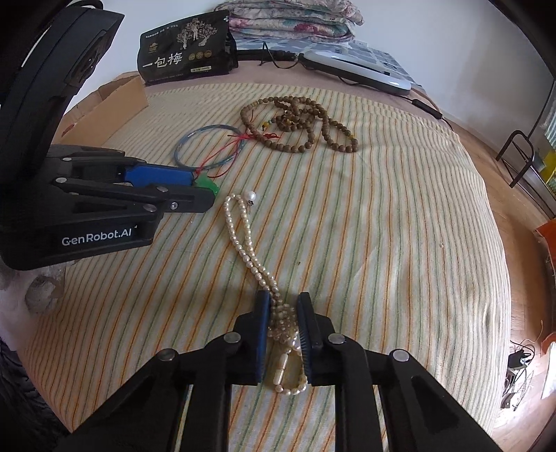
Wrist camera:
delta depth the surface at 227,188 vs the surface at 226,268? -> 3.1 centimeters
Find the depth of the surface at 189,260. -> 13.3 centimeters
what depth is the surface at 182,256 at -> 13.4 centimeters
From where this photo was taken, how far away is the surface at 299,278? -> 12.9 centimeters
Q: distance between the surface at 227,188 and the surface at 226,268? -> 6.7 centimeters
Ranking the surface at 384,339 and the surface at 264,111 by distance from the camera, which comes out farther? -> the surface at 264,111
